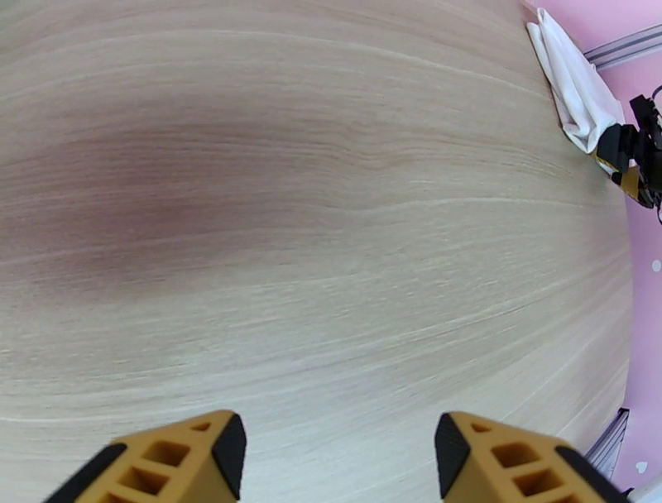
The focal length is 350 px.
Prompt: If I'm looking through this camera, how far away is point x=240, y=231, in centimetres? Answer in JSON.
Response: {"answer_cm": 17.5}

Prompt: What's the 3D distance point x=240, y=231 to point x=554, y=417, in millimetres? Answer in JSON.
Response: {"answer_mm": 371}

